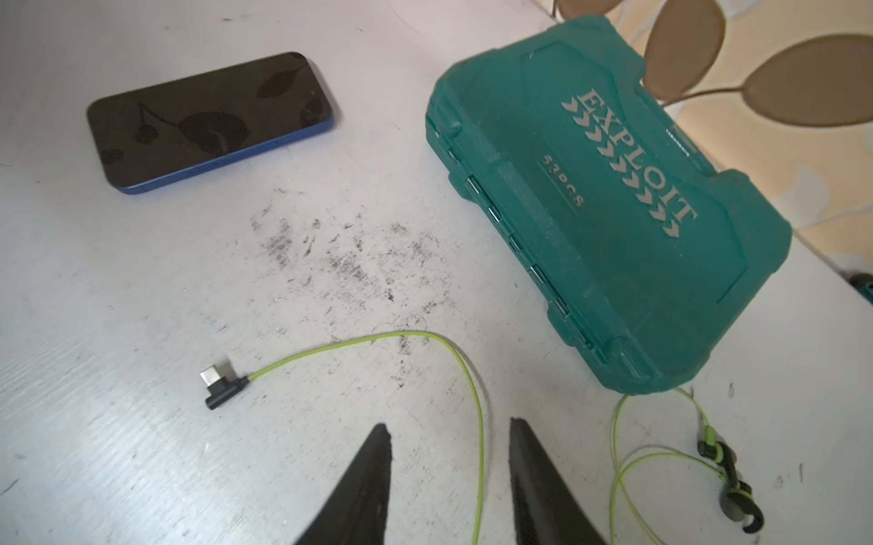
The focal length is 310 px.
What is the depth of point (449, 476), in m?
0.187
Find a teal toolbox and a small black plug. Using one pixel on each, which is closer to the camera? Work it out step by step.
Teal toolbox: pixel (650, 241), depth ≈ 20.5 cm
Small black plug: pixel (225, 388), depth ≈ 17.3 cm
Compare the depths: 17.3 < 20.5
Closer to the camera: small black plug
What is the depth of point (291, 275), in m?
0.204
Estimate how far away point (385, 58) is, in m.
0.280
